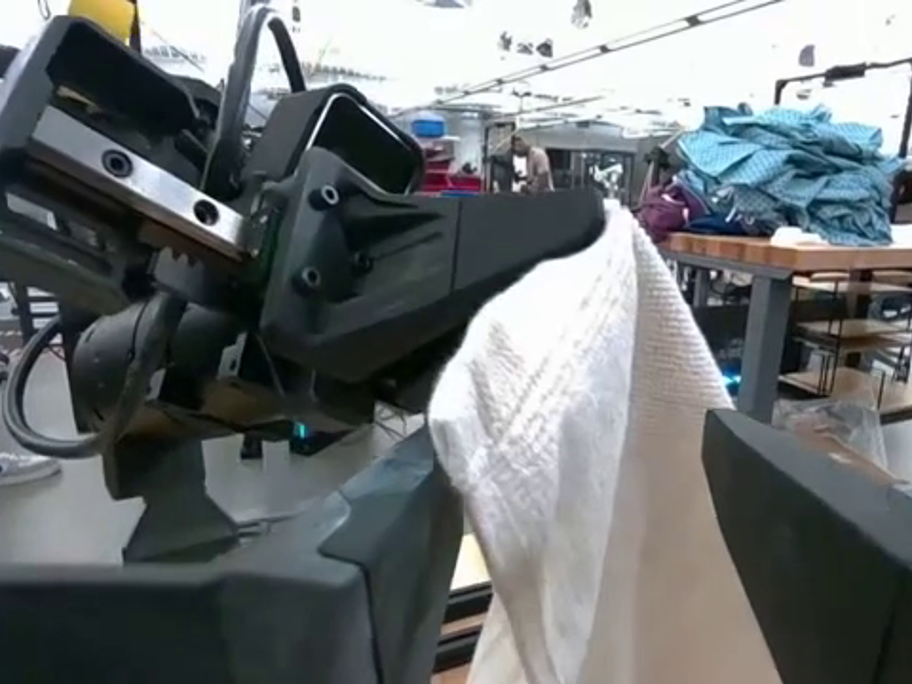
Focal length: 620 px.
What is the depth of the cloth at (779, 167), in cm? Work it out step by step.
Real size ≈ 56.3 cm
Endpoints: (679, 151), (889, 185)
Size in pixels = √((889 - 679)² + (185 - 151)²) = 213 px
Distance = focal length × real size / size in pixels = 620 × 56.3 / 213 = 163.9 cm
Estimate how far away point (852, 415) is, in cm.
196.1
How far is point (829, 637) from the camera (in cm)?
7.1
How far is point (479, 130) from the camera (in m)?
5.577
